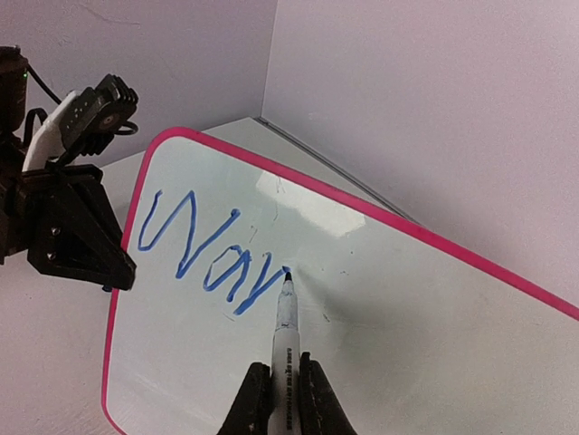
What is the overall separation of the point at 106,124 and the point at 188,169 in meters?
0.068

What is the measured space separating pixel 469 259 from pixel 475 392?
0.248 ft

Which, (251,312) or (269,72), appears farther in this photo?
(269,72)

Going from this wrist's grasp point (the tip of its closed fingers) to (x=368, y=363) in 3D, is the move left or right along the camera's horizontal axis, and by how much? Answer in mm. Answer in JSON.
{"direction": "right", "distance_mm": 42}

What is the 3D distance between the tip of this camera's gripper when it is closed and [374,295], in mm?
64

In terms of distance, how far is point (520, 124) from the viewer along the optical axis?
0.355 metres

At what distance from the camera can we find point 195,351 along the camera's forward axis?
0.577ft

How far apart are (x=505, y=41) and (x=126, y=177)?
2.149ft

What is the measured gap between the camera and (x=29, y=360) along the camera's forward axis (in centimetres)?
25.3

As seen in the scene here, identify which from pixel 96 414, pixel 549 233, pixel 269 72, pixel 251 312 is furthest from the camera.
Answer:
pixel 269 72

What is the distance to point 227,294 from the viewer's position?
0.542 ft

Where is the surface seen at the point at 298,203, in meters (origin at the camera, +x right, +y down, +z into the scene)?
(0.008, -0.007, 0.150)

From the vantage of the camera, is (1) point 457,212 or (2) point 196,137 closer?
(2) point 196,137

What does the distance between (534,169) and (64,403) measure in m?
0.683

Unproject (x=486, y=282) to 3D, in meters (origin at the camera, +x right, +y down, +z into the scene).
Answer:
(0.096, 0.031, 0.124)

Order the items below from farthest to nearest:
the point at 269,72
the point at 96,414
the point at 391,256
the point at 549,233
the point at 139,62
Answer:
the point at 269,72
the point at 139,62
the point at 549,233
the point at 96,414
the point at 391,256

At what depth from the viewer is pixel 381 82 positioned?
506mm

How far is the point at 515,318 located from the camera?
0.119 meters

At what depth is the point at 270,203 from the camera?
0.506 ft

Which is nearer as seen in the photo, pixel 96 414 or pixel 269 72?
pixel 96 414

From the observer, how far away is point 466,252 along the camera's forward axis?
12.7 centimetres

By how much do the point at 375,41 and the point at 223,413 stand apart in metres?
0.571

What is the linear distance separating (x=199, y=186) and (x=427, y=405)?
0.174 meters

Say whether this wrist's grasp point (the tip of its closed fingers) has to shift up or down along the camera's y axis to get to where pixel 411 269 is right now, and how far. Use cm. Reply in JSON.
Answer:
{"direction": "up", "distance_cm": 2.7}

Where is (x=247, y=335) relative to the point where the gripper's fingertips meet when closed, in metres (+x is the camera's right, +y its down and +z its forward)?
(-0.022, 0.014, 0.070)

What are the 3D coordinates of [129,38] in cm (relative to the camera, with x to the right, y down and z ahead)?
(-26.4, -30.8, 43.3)

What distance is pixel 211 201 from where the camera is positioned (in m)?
0.164
